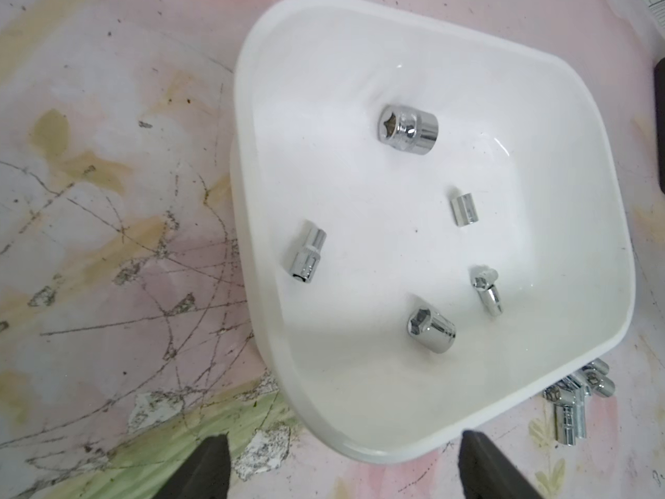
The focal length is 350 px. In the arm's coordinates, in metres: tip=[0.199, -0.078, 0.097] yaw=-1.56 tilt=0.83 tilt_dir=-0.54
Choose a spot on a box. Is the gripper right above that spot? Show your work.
Box: at (527, 232)
Going straight down, the gripper lands at: (322, 442)
Error right in the picture ≈ 0.202 m
Error up in the picture ≈ 0.103 m
Picture right, in the arm's axes = (cos(yaw), sin(yaw)) = (cos(-1.56), sin(-1.56)) = (0.011, -1.000)
Picture up, in the arm's axes = (-sin(yaw), cos(yaw)) = (1.000, 0.011)
Move = error right * picture right + error up * picture up = 0.202 * (0.011, -1.000) + 0.103 * (1.000, 0.011) = (0.105, -0.201) m
Target = tip + move = (0.199, -0.078) + (0.105, -0.201) = (0.304, -0.279) m
Distance to move = sqrt(0.105^2 + (-0.201)^2) = 0.227 m
Lined up (within 0.02 m)? 0.227 >= 0.02, so no
